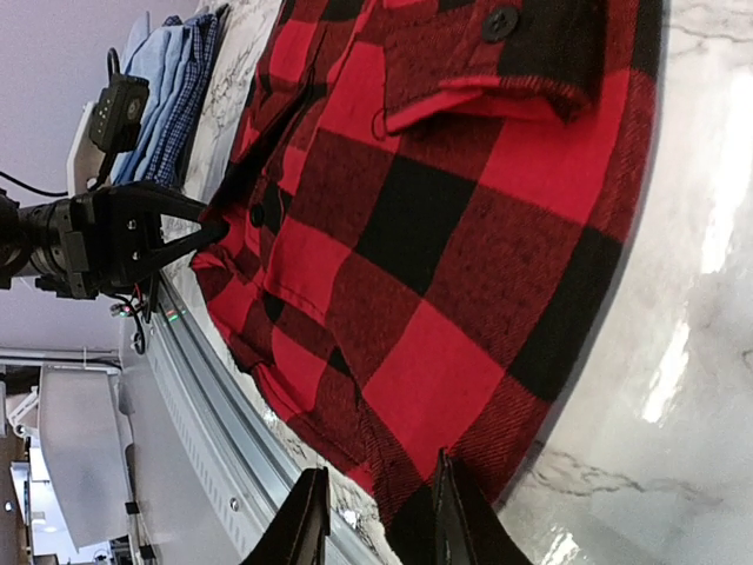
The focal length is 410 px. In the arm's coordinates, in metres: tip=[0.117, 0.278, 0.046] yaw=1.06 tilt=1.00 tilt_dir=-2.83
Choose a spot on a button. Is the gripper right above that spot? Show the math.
Button: pixel (500, 24)
Spot straight below the gripper: (431, 465)
Gap right in the image ≈ 0.041 m
Gap up in the image ≈ 0.115 m
Image right, in the arm's axes = (cos(yaw), sin(yaw)) = (cos(1.06), sin(1.06)) = (0.489, 0.872)
Image up, in the arm's axes = (-sin(yaw), cos(yaw)) = (-0.872, 0.489)
Move = gap right × image right + gap up × image up = 0.041 × (0.489, 0.872) + 0.115 × (-0.872, 0.489) = (-0.080, 0.092) m
Goal = tip + move = (0.117, 0.278) + (-0.080, 0.092) = (0.037, 0.370) m
Distance to move = √((-0.080)² + 0.092²) = 0.122 m
Lined up (within 0.02 m)? 0.122 ≥ 0.02, so no
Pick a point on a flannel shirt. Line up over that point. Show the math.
Flannel shirt: pixel (427, 194)
Spot straight below the gripper: (431, 465)
Gap right in the image ≈ -0.003 m
Gap up in the image ≈ 0.082 m
Image right, in the arm's axes = (cos(yaw), sin(yaw)) = (cos(1.06), sin(1.06)) = (0.489, 0.872)
Image up, in the arm's axes = (-sin(yaw), cos(yaw)) = (-0.872, 0.489)
Move = gap right × image right + gap up × image up = -0.003 × (0.489, 0.872) + 0.082 × (-0.872, 0.489) = (-0.073, 0.037) m
Goal = tip + move = (0.117, 0.278) + (-0.073, 0.037) = (0.044, 0.315) m
Distance to move = √((-0.073)² + 0.037²) = 0.082 m
Lined up already (within 0.02 m)? 0.082 ≥ 0.02, so no
